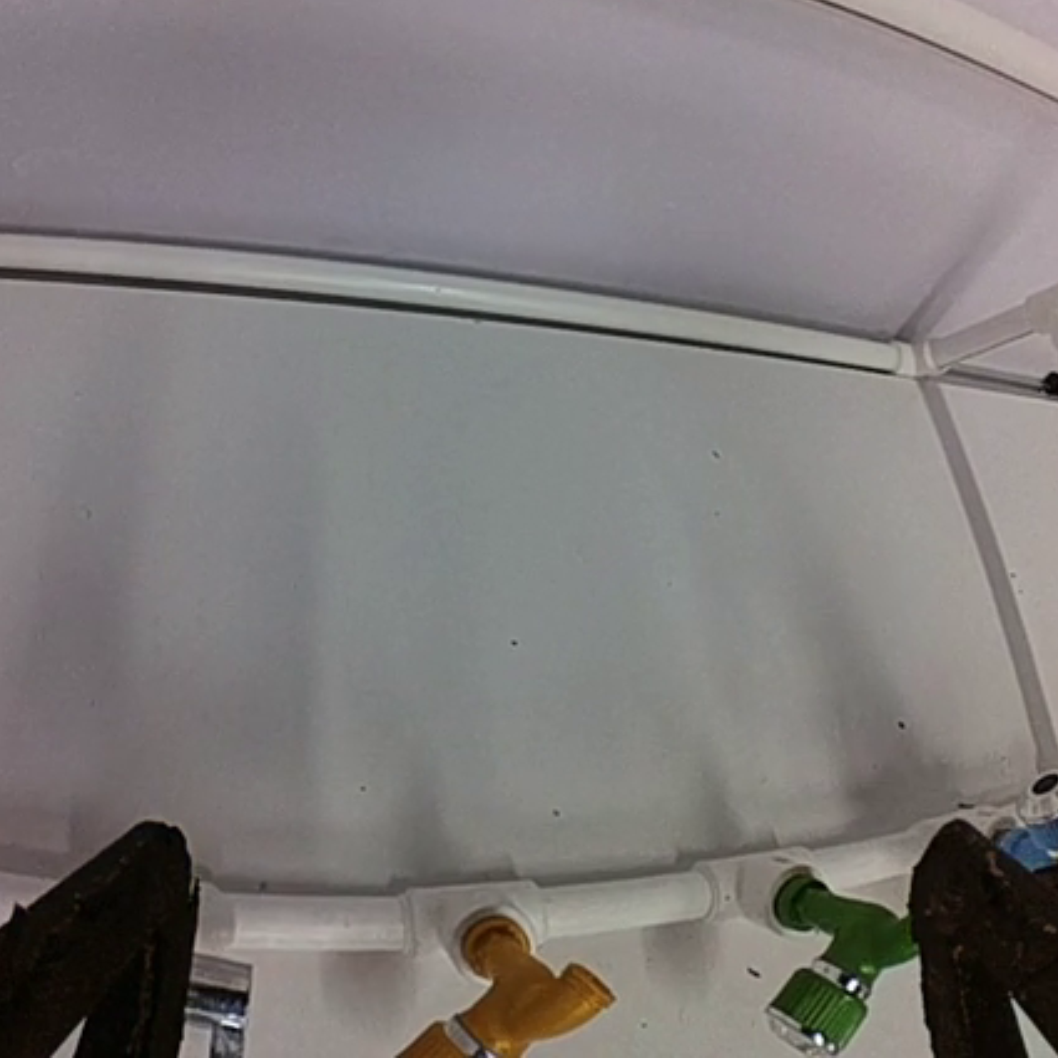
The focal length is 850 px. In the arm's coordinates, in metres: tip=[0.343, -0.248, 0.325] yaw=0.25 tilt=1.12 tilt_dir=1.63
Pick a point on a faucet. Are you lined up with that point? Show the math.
Faucet: pixel (529, 1006)
Going straight down, the gripper lands at: (320, 949)
Gap right in the picture: about 0.061 m
Gap up in the picture: about -0.020 m
Picture right, in the arm's axes = (cos(yaw), sin(yaw)) = (cos(0.25), sin(0.25)) = (0.969, 0.247)
Picture up, in the arm's axes = (-sin(yaw), cos(yaw)) = (-0.247, 0.969)
Move = gap right * picture right + gap up * picture up = 0.061 * (0.969, 0.247) + (-0.020) * (-0.247, 0.969) = (0.064, -0.004) m
Target = tip + move = (0.343, -0.248) + (0.064, -0.004) = (0.407, -0.252) m
Length of the move = sqrt(0.064^2 + (-0.004)^2) = 0.064 m
Lined up (within 0.02 m)? 0.064 >= 0.02, so no
